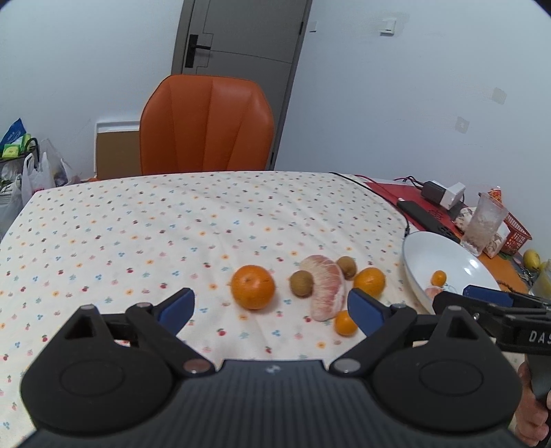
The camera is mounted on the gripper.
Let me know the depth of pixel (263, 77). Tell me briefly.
It's about 161.8 centimetres away.
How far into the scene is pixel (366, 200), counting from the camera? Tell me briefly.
Approximately 51.2 centimetres.
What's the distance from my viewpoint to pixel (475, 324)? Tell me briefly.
6.9 centimetres or so.
